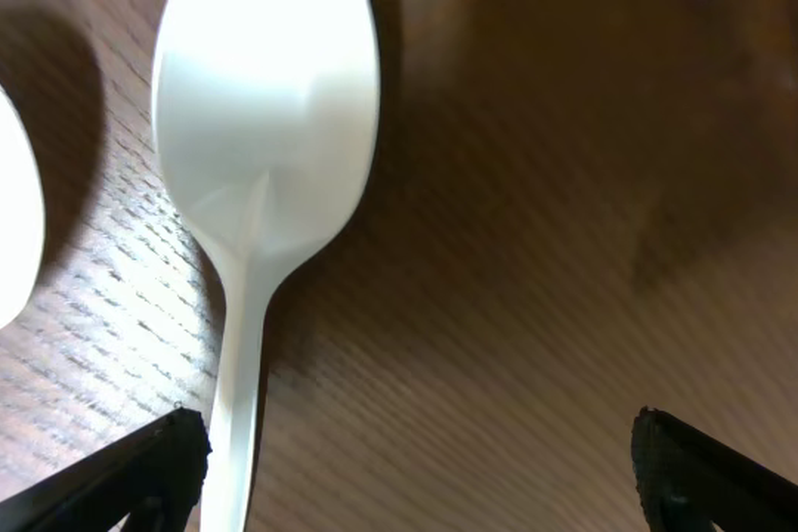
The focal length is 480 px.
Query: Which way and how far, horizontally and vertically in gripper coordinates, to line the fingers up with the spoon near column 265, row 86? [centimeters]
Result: left by 2.6 centimeters, up by 6.4 centimeters
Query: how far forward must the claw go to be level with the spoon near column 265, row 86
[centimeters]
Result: 1.9 centimeters
